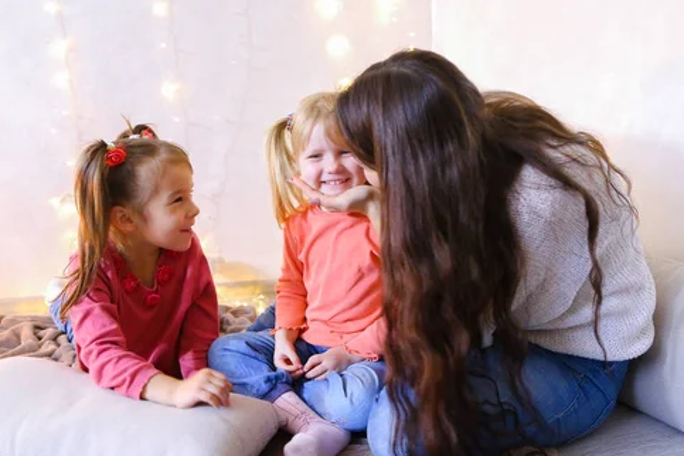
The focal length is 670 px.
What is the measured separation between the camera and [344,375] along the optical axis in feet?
3.93

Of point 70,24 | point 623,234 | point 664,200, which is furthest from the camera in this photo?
point 70,24

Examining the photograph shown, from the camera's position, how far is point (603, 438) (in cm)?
113

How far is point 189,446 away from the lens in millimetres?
950

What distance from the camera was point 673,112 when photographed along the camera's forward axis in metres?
1.21

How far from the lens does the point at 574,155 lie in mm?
976

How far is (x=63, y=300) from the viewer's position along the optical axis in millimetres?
1302

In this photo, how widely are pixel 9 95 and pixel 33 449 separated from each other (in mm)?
1318

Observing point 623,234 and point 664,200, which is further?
point 664,200

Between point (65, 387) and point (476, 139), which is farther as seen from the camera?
point (65, 387)

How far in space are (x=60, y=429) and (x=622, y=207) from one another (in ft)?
3.00

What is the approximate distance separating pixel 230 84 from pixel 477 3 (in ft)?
2.55

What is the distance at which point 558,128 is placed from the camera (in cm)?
102

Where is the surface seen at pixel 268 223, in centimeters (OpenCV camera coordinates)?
(-24, -2, 222)

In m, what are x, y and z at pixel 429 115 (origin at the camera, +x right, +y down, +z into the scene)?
(0.11, -0.14, 0.85)

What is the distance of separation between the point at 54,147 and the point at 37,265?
1.23ft

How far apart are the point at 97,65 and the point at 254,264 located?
78 cm

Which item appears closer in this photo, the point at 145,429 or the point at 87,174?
the point at 145,429

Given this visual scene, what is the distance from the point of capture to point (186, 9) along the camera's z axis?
2024mm

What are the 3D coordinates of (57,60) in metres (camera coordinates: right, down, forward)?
(-0.84, -0.50, 1.98)

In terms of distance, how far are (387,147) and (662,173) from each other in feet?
2.14

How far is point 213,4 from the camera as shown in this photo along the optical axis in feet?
6.70

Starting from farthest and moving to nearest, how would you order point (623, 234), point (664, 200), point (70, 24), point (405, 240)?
point (70, 24) > point (664, 200) > point (623, 234) > point (405, 240)
